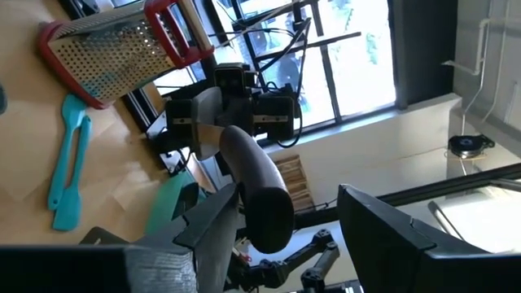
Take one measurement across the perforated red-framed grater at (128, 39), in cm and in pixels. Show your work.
Actual size ~ 21.9 cm
Edge pixels: (57, 75), (172, 17)
Size in pixels = sqrt((172 - 57)**2 + (75 - 17)**2) = 129 px
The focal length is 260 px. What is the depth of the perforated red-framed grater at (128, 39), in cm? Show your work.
Distance = focal length * actual size / size in pixels = 260 * 21.9 / 129 = 44.1 cm
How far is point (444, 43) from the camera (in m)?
3.12
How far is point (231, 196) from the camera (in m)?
0.09
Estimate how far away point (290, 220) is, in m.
0.11
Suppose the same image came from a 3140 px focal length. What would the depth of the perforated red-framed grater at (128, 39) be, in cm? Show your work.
Distance = focal length * actual size / size in pixels = 3140 * 21.9 / 129 = 533.1 cm
